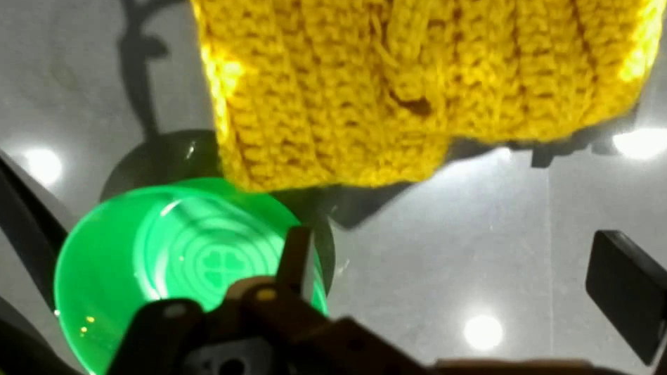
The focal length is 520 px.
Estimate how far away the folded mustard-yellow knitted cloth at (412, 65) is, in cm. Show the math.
True size ≈ 15.8 cm
Edge pixels: (204, 65), (651, 65)
Apparent size = 651 − 204 = 447 px
Distance from the camera = focal length × true size / apparent size = 520 × 15.8 / 447 = 18.4 cm
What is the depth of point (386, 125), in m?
0.191
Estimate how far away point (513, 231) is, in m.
0.239
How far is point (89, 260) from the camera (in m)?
0.226
